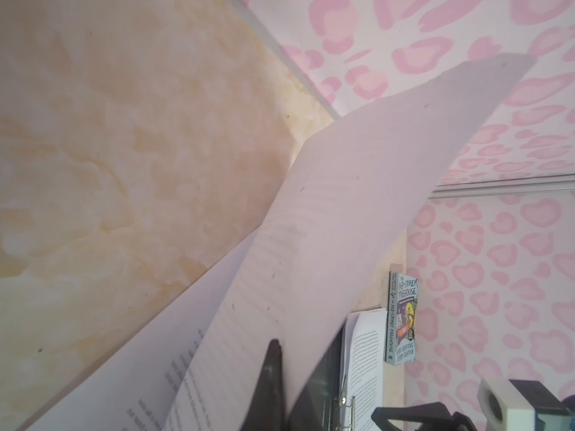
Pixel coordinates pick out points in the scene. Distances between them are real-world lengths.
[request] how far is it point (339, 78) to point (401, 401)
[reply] 77.4 cm.
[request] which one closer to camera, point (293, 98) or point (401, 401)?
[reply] Point (293, 98).
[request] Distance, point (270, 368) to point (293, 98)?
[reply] 28.3 cm.
